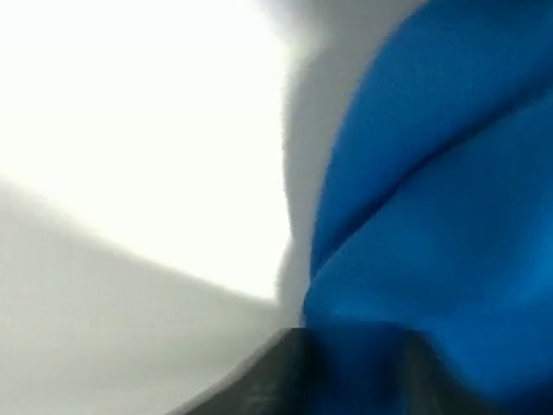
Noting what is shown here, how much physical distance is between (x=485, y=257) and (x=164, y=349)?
0.07 metres

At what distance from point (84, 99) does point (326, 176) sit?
0.05 m

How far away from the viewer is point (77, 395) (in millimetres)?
138

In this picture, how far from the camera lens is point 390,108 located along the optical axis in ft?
0.46

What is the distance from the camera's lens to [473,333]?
134mm

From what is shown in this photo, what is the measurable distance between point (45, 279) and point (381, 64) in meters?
0.08

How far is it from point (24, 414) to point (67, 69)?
67 millimetres

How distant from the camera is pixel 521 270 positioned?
0.13m

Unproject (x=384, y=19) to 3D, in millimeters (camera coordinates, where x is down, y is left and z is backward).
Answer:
(-40, -23, -143)

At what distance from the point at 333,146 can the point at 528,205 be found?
0.04m

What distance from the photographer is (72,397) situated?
13.8 cm

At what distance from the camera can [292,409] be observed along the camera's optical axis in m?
0.12

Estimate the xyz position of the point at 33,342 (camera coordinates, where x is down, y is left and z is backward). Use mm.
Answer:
(26, 47, -136)

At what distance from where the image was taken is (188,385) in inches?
5.60

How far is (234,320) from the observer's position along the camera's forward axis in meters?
0.14

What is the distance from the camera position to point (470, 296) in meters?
0.13

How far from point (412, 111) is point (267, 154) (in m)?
0.03

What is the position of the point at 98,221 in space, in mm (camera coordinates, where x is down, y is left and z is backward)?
(3, 34, -136)
